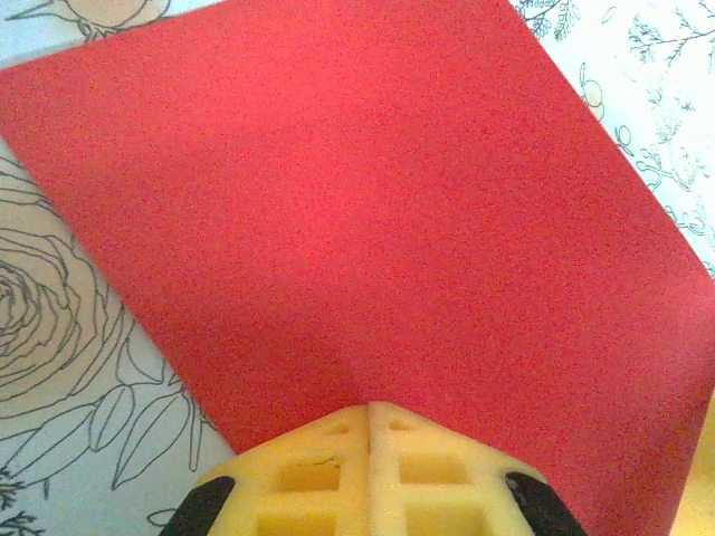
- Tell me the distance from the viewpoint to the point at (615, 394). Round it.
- Somewhere near 5 inches.
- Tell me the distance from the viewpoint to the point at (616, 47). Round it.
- Somewhere near 6 inches.
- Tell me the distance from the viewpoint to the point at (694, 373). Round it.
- Somewhere near 5 inches.
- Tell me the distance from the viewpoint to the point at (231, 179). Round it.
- Somewhere near 3 inches.
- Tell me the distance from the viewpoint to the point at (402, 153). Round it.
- Somewhere near 4 inches.
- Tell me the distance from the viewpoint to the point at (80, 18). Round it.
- Somewhere near 3 inches.
